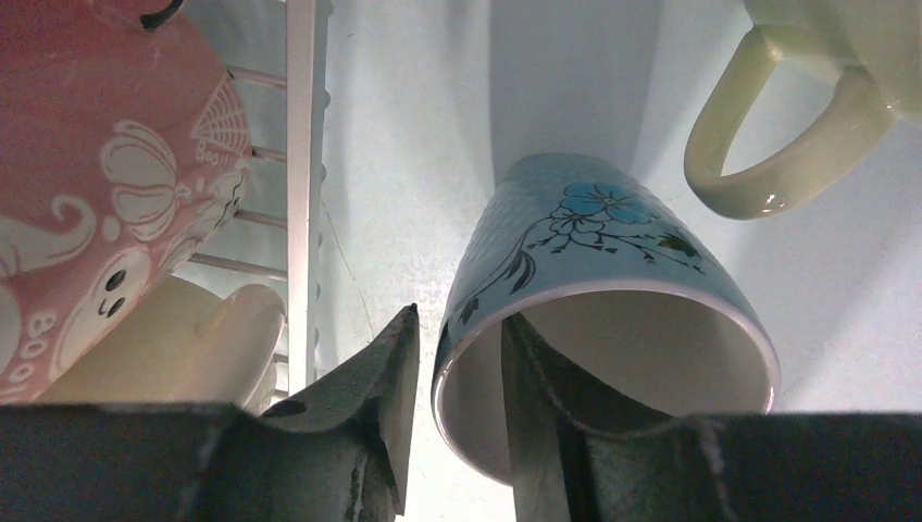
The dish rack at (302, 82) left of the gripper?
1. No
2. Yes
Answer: 2. Yes
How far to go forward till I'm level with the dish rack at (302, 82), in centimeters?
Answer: 2.1 centimeters
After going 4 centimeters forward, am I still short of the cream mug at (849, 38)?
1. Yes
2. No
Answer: 2. No
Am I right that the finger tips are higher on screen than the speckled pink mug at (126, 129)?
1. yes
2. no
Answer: 2. no
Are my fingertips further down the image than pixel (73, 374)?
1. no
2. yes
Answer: 1. no
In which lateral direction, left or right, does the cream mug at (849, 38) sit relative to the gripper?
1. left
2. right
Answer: 2. right
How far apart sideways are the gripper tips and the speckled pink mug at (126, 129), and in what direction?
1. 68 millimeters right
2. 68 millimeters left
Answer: 2. 68 millimeters left
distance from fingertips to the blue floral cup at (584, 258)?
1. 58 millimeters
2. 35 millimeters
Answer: 1. 58 millimeters
